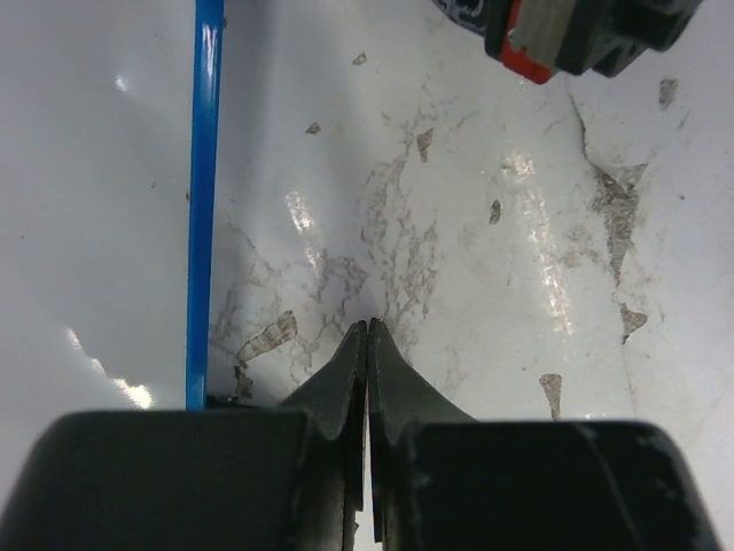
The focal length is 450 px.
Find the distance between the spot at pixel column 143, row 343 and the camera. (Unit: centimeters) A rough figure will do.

The depth is 16 cm.

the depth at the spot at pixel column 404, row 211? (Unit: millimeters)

Its depth is about 139 mm.

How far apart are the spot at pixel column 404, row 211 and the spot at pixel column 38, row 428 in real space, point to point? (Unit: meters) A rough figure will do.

It's about 0.16 m.

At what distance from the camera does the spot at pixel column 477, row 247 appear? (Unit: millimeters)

141 mm.

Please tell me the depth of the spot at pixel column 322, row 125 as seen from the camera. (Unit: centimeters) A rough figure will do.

Approximately 13 cm.

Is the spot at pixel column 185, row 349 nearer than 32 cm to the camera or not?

Yes

